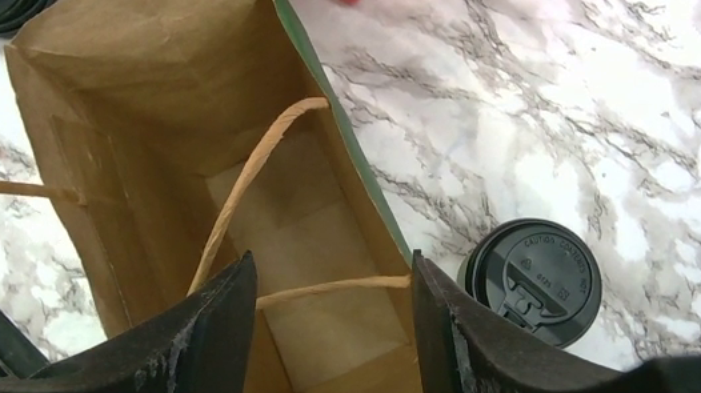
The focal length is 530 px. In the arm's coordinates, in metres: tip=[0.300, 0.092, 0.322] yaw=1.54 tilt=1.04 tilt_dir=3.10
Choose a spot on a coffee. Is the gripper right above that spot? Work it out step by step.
Coffee: pixel (532, 280)
Where the gripper would land: (338, 285)
Gap right in the image: about 0.128 m
Gap up in the image: about 0.001 m
Image right, in the arm's axes = (cos(yaw), sin(yaw)) = (cos(1.54), sin(1.54)) = (0.031, 1.000)
Image up, in the arm's axes = (-sin(yaw), cos(yaw)) = (-1.000, 0.031)
Move = gap right * image right + gap up * image up = 0.128 * (0.031, 1.000) + 0.001 * (-1.000, 0.031) = (0.003, 0.128) m
Goal = tip + move = (0.300, 0.092) + (0.003, 0.128) = (0.303, 0.220) m
Length of the move = sqrt(0.003^2 + 0.128^2) = 0.128 m
Lined up (within 0.02 m)? 0.128 >= 0.02, so no
